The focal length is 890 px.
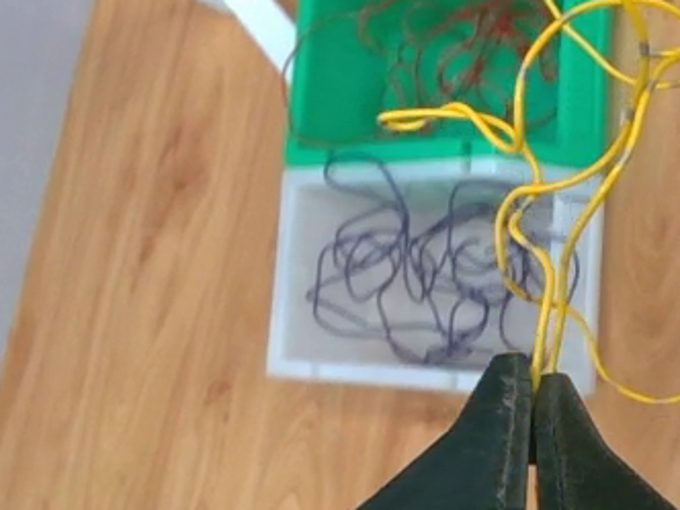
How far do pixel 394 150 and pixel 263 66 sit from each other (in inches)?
8.59

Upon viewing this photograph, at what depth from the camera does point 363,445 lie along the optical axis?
57.0 centimetres

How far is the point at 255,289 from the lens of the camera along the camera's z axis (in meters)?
0.644

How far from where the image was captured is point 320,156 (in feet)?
1.699

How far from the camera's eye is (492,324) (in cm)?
51.5

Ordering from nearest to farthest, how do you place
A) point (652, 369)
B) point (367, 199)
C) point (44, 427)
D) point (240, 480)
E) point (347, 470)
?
point (652, 369), point (367, 199), point (347, 470), point (240, 480), point (44, 427)

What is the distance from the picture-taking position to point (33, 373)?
0.779 m

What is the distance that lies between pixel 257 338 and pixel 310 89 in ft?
0.620

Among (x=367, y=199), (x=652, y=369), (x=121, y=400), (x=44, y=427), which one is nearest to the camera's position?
(x=652, y=369)

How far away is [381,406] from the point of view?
56.5 centimetres

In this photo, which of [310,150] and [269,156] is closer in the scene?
[310,150]

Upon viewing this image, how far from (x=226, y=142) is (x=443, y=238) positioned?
0.221 metres

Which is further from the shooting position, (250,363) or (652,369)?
(250,363)

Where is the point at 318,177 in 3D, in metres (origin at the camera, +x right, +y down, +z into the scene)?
(-0.010, -0.044, 0.517)

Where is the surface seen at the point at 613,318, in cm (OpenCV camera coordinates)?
(15.2, 3.5, 47.6)

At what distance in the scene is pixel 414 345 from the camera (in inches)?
21.11

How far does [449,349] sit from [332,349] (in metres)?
0.068

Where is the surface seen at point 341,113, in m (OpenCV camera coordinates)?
(0.003, -0.086, 0.557)

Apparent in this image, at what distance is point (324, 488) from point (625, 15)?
0.350m

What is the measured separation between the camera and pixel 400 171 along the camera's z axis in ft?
1.577

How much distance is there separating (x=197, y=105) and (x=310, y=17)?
19.1 centimetres

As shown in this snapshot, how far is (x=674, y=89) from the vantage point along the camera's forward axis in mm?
471

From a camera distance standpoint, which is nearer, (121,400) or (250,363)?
(250,363)
